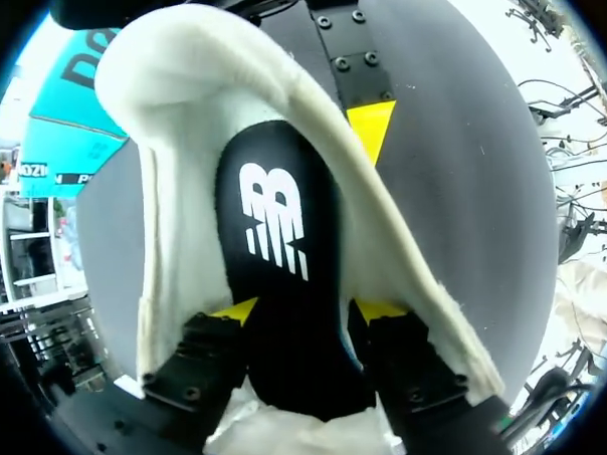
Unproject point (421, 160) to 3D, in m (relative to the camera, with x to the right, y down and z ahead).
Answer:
(0.075, -0.043, 0.115)

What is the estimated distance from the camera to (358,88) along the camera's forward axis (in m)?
0.067

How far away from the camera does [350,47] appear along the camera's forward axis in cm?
6.0

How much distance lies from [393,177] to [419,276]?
7.0 cm

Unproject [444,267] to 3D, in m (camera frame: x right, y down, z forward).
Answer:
(0.093, 0.026, 0.115)

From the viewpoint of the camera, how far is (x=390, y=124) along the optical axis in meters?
0.118

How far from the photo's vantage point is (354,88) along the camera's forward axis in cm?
6.7

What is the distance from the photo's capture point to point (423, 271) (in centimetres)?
7.2

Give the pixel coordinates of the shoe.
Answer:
(179,191)

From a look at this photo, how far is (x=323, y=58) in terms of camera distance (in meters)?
0.124

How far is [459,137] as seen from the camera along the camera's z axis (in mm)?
108

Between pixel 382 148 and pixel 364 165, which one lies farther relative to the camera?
pixel 382 148

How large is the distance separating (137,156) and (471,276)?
0.324 metres

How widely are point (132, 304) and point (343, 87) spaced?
0.298m

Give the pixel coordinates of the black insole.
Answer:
(279, 251)

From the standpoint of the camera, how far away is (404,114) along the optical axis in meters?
0.116

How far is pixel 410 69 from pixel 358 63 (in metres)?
0.095

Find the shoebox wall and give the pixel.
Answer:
[68, 141]

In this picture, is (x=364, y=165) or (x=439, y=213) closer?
(x=364, y=165)
